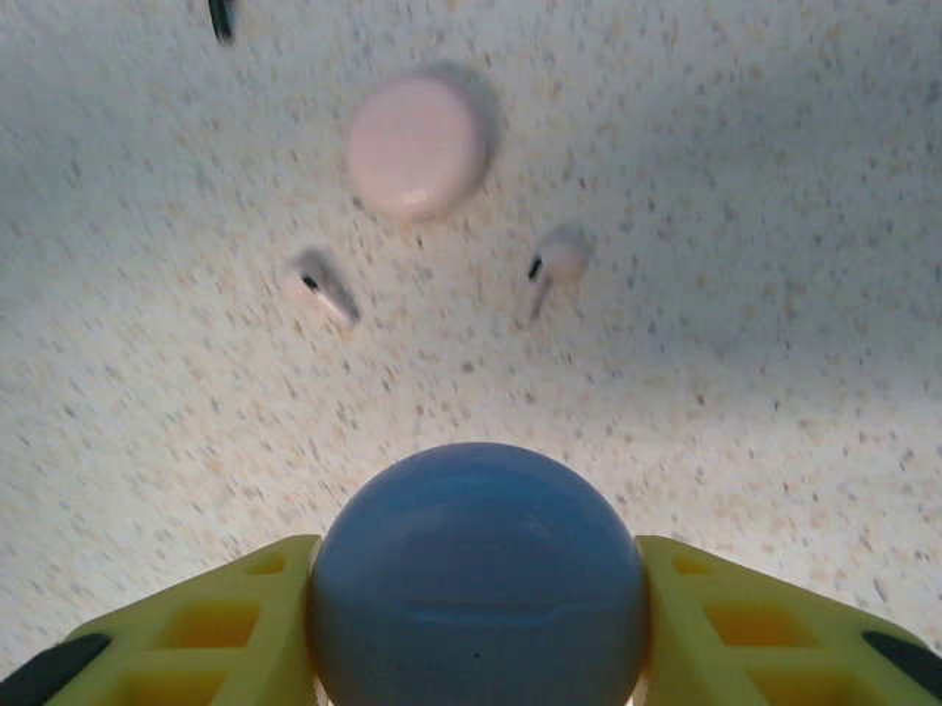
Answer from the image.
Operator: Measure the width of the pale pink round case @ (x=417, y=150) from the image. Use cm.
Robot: 4.7 cm
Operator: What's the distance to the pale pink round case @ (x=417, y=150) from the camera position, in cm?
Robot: Somewhere near 18.7 cm.
